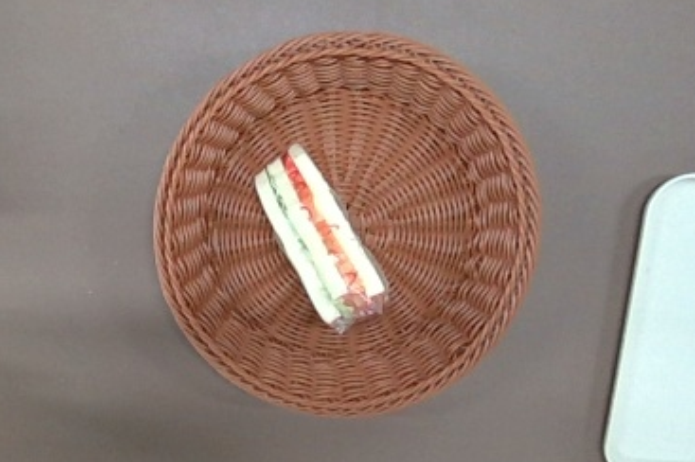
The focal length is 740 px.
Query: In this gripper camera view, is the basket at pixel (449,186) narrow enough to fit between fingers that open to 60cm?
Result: yes
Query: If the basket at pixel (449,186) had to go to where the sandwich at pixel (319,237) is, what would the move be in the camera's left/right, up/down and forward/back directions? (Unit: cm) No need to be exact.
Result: 11cm to the left, then 5cm down, then 7cm back
